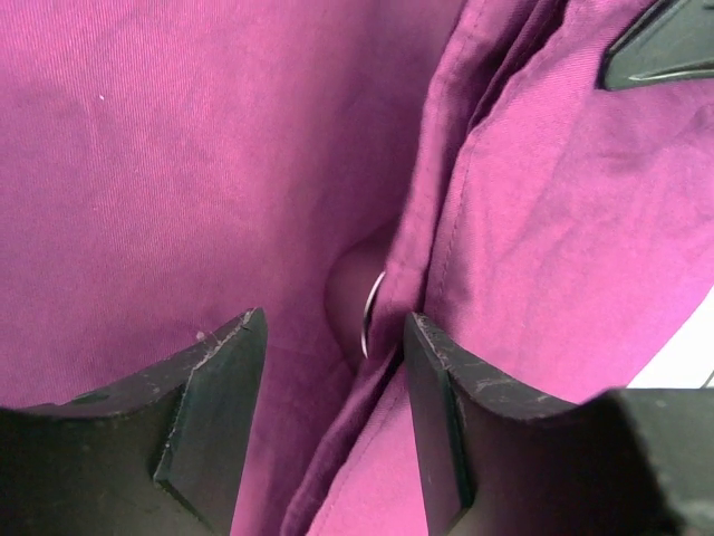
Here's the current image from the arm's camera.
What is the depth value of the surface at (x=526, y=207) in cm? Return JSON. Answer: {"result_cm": 16.6}
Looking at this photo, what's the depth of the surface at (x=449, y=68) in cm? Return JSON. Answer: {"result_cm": 12.9}
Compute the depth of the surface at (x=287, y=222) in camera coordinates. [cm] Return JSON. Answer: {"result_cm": 17.0}
